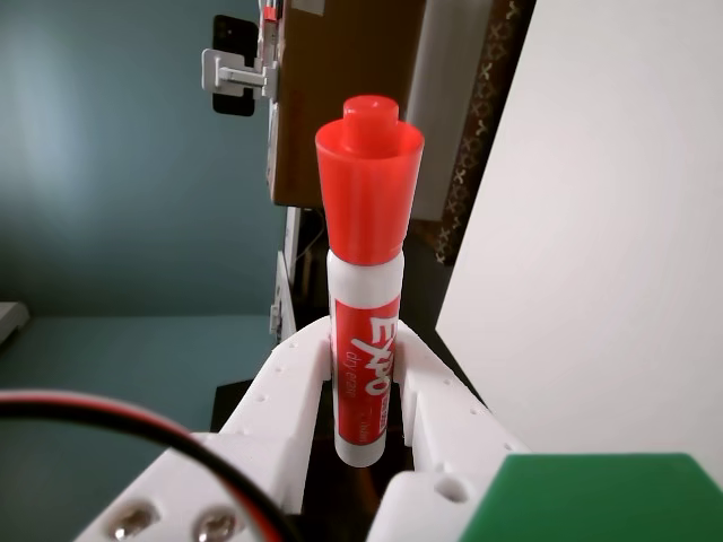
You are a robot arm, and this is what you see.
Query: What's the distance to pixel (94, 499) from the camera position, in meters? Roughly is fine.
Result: 2.0 meters
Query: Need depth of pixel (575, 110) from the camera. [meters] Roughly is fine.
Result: 0.3 meters
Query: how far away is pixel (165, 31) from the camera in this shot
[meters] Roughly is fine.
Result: 2.2 meters
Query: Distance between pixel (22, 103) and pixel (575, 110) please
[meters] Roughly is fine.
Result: 2.9 meters
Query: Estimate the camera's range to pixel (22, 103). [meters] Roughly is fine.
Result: 2.2 meters
